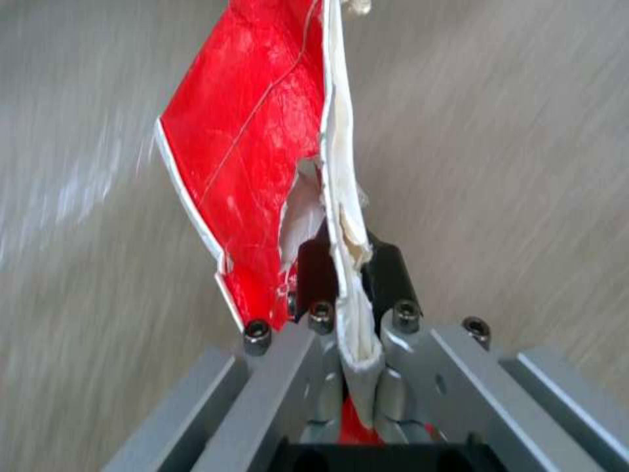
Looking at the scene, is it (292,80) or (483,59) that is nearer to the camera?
(292,80)

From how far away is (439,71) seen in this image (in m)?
0.219

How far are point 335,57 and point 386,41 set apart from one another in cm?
12.1

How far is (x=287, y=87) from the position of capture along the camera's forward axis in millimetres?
149

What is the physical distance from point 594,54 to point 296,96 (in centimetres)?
20.7

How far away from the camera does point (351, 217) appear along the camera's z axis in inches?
4.84

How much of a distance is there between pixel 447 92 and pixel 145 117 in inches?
8.62

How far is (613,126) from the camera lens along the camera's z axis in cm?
19.5

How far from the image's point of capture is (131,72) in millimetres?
247

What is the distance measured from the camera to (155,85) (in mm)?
241

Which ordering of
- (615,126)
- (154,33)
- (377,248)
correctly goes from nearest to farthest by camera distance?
(377,248), (615,126), (154,33)

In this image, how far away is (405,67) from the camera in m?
0.223

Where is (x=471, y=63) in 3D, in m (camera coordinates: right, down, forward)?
(0.108, -0.090, 0.218)

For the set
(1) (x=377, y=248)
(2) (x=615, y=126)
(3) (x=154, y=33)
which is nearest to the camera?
(1) (x=377, y=248)

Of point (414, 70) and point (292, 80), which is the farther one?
point (414, 70)

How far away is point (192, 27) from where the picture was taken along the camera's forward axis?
0.253 m

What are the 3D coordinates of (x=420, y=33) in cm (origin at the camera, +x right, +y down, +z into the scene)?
(7.6, -11.1, 22.8)

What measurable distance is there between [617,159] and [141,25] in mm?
345

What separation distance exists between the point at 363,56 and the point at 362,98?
0.026m

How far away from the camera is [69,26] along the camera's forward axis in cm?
26.6

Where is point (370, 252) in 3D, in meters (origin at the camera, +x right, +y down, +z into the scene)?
(0.021, 0.004, 0.121)

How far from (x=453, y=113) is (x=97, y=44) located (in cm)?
27.9
